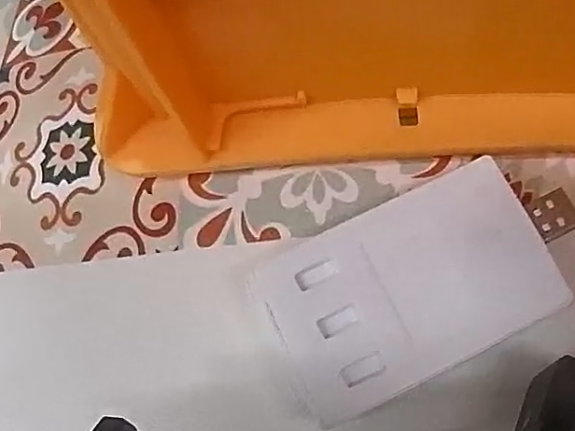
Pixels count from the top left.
breadth of the white USB hub @ <416, 296> (centimeters) ... 4.7
true distance the orange bin @ <508, 5> to the white USB hub @ <416, 296> (centimeters) ... 7.8
est. length of the white USB hub @ <416, 296> (centimeters) ... 7.6
the orange bin @ <508, 5> vs the white USB hub @ <416, 296> closest ... orange bin
